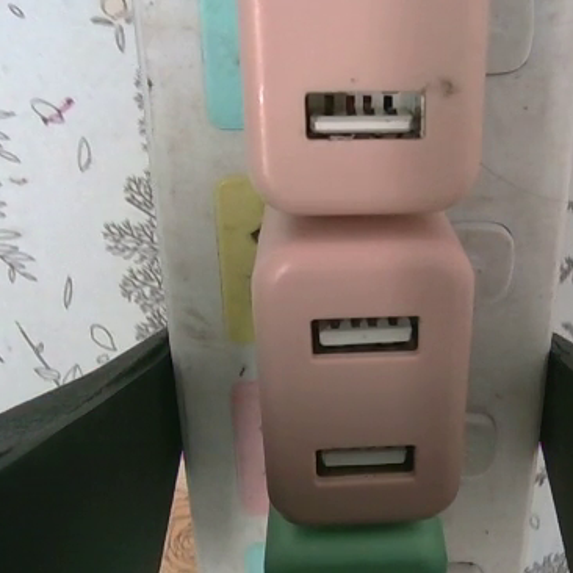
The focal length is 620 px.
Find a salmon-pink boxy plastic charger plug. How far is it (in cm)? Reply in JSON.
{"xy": [363, 298], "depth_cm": 8.5}
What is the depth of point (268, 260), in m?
0.09
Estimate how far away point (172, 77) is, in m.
0.11
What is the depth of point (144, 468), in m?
0.11
